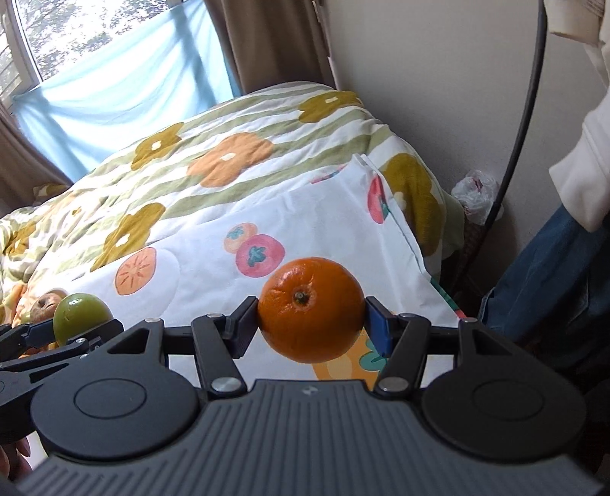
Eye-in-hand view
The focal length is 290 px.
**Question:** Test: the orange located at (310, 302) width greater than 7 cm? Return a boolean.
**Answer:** false

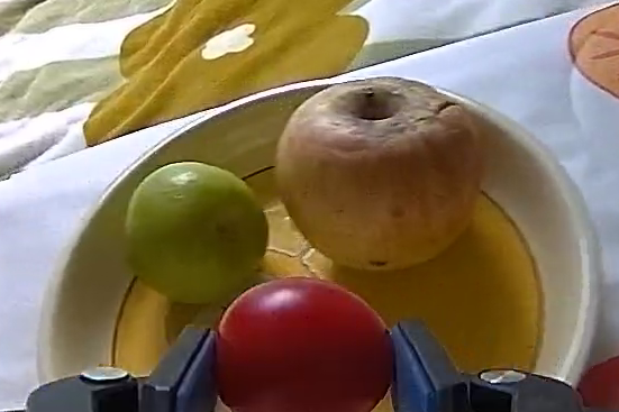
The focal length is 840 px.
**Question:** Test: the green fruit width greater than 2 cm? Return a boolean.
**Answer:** true

